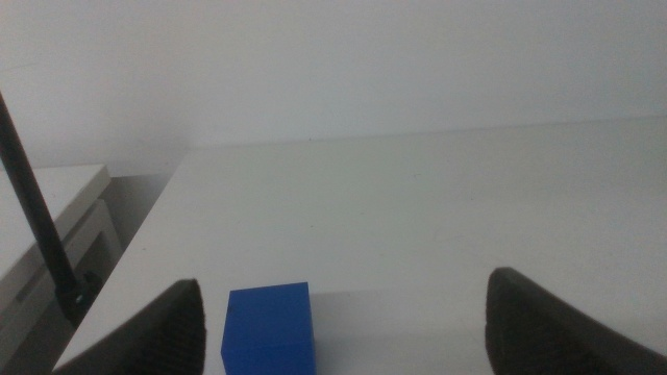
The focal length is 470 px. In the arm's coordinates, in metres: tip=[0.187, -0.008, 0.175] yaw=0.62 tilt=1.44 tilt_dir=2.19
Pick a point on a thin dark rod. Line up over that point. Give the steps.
Thin dark rod: pixel (38, 208)
Spot straight below the gripper: below the image
Error right in the image: about -0.294 m
Error up in the image: about 0.304 m
Image right, in the arm's axes = (cos(yaw), sin(yaw)) = (cos(0.62), sin(0.62)) = (0.814, 0.581)
Image up, in the arm's axes = (-sin(yaw), cos(yaw)) = (-0.581, 0.814)
Move = error right * image right + error up * image up = -0.294 * (0.814, 0.581) + 0.304 * (-0.581, 0.814) = (-0.416, 0.077) m
Goal = tip + move = (0.187, -0.008) + (-0.416, 0.077) = (-0.229, 0.069) m
Length of the move = sqrt((-0.416)^2 + 0.077^2) = 0.423 m
Already lined up (within 0.02 m)? 0.423 >= 0.02, so no
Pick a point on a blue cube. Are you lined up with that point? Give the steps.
Blue cube: pixel (269, 328)
Spot straight below the gripper: below the image
Error right in the image: about -0.047 m
Error up in the image: about 0.116 m
Image right, in the arm's axes = (cos(yaw), sin(yaw)) = (cos(0.62), sin(0.62)) = (0.814, 0.581)
Image up, in the arm's axes = (-sin(yaw), cos(yaw)) = (-0.581, 0.814)
Move = error right * image right + error up * image up = -0.047 * (0.814, 0.581) + 0.116 * (-0.581, 0.814) = (-0.106, 0.067) m
Goal = tip + move = (0.187, -0.008) + (-0.106, 0.067) = (0.081, 0.059) m
Length of the move = sqrt((-0.106)^2 + 0.067^2) = 0.125 m
Lined up (within 0.02 m)? 0.125 >= 0.02, so no
